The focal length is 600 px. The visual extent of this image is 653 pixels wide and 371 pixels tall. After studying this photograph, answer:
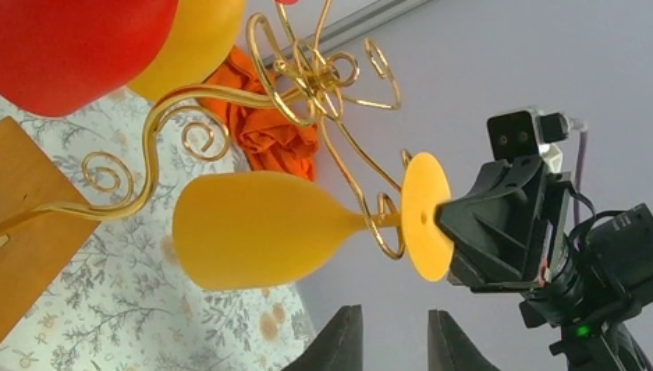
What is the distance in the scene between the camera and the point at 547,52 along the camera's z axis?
84.9 centimetres

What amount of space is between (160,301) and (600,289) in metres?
0.451

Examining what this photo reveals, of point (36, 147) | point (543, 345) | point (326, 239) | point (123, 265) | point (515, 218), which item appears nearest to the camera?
point (326, 239)

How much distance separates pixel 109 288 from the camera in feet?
2.004

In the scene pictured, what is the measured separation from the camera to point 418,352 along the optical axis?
935mm

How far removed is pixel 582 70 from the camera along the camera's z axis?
32.66 inches

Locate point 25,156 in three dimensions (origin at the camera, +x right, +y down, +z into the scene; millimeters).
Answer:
(-260, -23, 566)

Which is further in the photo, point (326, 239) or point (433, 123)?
point (433, 123)

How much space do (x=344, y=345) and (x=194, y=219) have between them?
0.937 ft

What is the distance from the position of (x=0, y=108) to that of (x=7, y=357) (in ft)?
0.761

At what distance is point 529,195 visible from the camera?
419 millimetres

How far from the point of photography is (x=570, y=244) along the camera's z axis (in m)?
0.449

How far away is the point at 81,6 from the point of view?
1.103 feet

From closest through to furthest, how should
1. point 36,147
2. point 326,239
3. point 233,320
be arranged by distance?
point 326,239 → point 36,147 → point 233,320

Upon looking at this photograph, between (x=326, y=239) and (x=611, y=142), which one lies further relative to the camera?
(x=611, y=142)

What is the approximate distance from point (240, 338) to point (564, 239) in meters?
0.457

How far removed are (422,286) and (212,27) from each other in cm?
58.9

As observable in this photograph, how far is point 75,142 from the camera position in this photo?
656mm

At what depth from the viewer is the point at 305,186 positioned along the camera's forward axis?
0.391 meters

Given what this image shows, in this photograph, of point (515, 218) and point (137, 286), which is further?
point (137, 286)

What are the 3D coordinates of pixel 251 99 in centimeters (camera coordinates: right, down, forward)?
(-4.6, -5.4, 40.3)

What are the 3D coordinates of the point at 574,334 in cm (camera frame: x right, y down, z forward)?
(20.4, 12.1, 46.1)

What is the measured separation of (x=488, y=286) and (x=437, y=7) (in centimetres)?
60.6
